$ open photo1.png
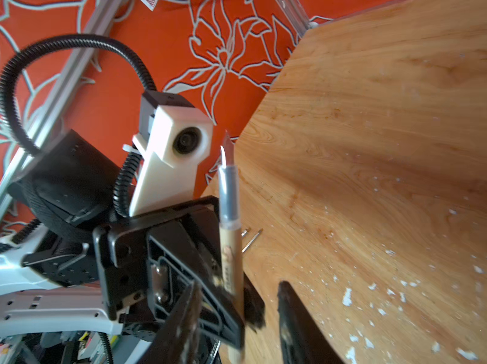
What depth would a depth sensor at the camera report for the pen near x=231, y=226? approximately 10.3 cm
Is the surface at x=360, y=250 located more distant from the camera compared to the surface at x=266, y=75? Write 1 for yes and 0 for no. 0
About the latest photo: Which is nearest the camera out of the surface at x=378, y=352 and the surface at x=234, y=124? the surface at x=378, y=352
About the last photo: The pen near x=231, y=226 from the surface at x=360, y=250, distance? approximately 24.7 cm
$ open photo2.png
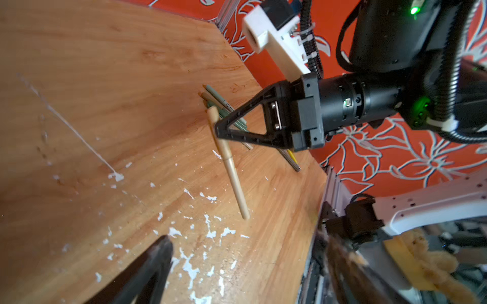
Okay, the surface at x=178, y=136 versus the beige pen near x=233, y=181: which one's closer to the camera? the beige pen near x=233, y=181
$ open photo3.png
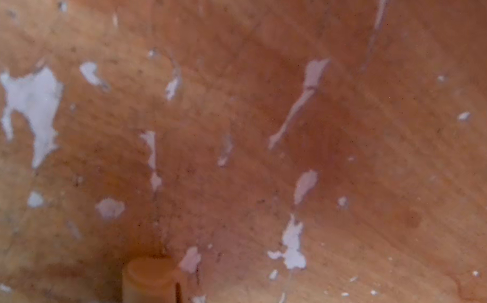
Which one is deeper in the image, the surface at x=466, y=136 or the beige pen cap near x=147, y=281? the surface at x=466, y=136
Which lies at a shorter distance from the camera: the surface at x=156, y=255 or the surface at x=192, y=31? the surface at x=192, y=31
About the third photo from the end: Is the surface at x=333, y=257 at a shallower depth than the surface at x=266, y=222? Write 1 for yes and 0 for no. 1
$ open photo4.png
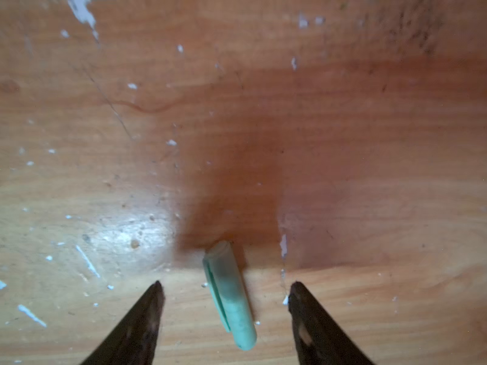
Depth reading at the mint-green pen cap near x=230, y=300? approximately 10.5 cm
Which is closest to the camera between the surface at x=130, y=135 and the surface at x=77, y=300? the surface at x=130, y=135
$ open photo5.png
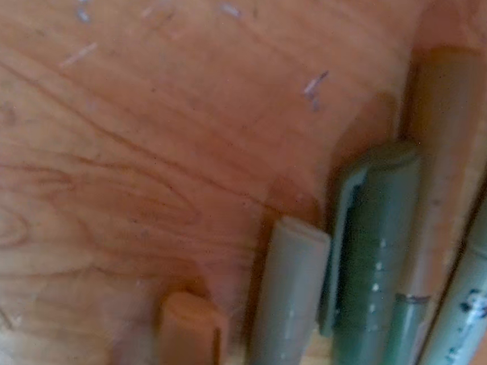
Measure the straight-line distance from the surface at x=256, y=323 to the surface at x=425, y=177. approximately 5.3 cm
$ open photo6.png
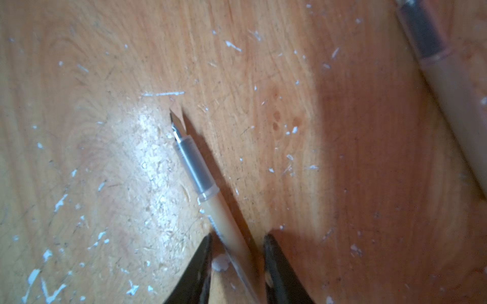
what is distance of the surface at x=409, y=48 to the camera approximately 8.7 cm
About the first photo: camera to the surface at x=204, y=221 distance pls approximately 15.3 cm
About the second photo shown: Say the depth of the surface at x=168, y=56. approximately 41.9 cm
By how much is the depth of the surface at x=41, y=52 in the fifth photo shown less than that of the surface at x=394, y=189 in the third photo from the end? 4.5 cm
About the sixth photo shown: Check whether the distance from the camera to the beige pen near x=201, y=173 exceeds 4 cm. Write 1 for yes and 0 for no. 1
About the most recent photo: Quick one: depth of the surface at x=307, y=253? approximately 9.7 cm
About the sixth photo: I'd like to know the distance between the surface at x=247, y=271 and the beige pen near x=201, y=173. approximately 5.8 cm
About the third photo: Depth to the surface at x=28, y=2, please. approximately 5.2 cm
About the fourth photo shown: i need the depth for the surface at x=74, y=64 approximately 7.9 cm
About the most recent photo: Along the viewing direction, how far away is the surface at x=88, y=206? approximately 9.8 cm
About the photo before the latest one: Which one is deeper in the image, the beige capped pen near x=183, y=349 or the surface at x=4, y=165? the beige capped pen near x=183, y=349
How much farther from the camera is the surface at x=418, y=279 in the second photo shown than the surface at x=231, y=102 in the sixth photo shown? 54.8 cm
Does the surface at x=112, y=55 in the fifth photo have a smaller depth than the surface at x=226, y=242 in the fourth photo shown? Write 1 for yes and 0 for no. 1
